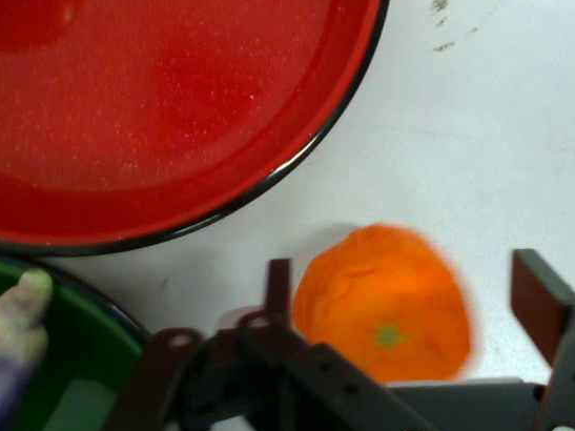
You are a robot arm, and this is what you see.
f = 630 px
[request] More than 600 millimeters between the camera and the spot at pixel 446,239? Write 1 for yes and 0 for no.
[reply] 0
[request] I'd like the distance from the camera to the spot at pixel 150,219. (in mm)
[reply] Around 242 millimeters.
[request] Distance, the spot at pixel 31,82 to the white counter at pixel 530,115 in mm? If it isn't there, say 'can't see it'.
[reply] They're about 219 millimeters apart.
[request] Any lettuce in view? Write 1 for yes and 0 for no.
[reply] 0
